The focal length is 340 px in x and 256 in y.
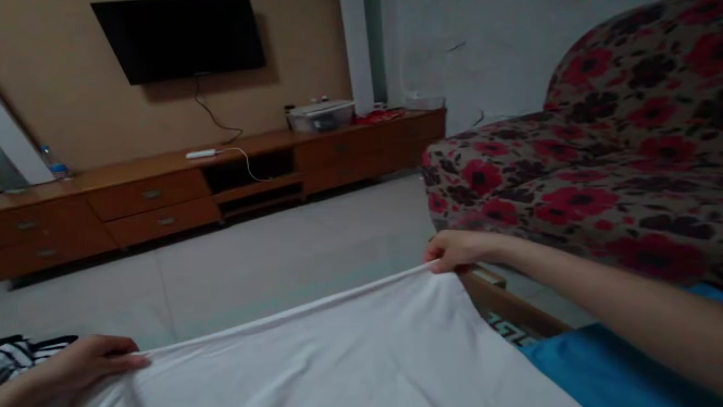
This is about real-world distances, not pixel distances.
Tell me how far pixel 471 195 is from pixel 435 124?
4.055ft

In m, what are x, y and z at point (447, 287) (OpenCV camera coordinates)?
(0.110, 0.148, 0.471)

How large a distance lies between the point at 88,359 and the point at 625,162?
1361mm

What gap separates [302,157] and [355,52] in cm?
99.8

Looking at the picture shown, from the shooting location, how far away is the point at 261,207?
186.1cm

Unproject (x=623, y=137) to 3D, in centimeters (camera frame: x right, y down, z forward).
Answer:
(83.5, -28.1, 129.3)

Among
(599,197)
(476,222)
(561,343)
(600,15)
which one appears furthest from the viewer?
(600,15)

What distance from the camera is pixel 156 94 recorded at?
163.7 centimetres

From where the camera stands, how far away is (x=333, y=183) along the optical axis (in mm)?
1994

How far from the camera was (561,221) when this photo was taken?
91.5 centimetres

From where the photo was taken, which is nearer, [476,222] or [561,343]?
[561,343]

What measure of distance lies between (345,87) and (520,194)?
1748 millimetres

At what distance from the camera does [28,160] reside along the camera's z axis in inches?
54.04

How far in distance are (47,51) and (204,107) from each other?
718 mm

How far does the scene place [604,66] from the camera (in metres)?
1.273

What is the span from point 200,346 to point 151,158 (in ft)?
5.546

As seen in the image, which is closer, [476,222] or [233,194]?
[476,222]

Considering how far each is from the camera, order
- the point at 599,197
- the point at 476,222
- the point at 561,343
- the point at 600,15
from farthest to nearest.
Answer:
the point at 600,15, the point at 476,222, the point at 599,197, the point at 561,343

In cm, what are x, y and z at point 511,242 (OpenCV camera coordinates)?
(15.2, 5.5, 38.6)

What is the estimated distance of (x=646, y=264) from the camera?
2.782ft

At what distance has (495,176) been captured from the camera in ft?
3.407

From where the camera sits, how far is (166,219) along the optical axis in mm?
1541
